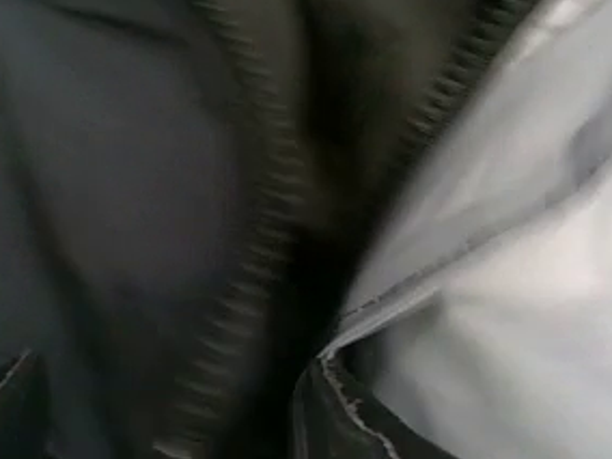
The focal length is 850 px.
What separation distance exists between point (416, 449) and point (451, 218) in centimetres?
6.8

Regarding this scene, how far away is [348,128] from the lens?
0.190 metres

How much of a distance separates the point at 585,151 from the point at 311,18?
0.069 metres

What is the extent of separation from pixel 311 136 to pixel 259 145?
0.015 m

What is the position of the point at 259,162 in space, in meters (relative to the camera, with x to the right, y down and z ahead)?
(-0.010, -0.014, 0.178)

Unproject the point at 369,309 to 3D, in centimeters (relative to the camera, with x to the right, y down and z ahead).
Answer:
(1.2, 1.5, 16.2)

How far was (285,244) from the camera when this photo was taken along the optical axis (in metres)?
0.175

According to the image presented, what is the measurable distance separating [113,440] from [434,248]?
0.270ft

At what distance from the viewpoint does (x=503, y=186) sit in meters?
0.161

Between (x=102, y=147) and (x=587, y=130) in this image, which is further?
(x=102, y=147)

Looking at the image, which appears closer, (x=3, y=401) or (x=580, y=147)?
(x=3, y=401)

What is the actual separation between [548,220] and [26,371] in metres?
0.097

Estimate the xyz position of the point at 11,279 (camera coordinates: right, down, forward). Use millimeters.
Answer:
(-71, 12, 198)

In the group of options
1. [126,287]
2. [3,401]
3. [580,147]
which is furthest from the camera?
[126,287]

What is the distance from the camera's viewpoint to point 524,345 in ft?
0.565

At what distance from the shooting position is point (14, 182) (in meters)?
0.201

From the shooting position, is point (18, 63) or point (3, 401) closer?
point (3, 401)

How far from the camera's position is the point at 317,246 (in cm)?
17.8

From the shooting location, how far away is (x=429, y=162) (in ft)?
0.534

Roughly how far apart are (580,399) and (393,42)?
0.086m

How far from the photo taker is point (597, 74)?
0.530ft

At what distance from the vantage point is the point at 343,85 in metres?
0.192

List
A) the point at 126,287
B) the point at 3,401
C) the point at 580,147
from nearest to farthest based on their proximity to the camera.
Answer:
the point at 3,401 < the point at 580,147 < the point at 126,287
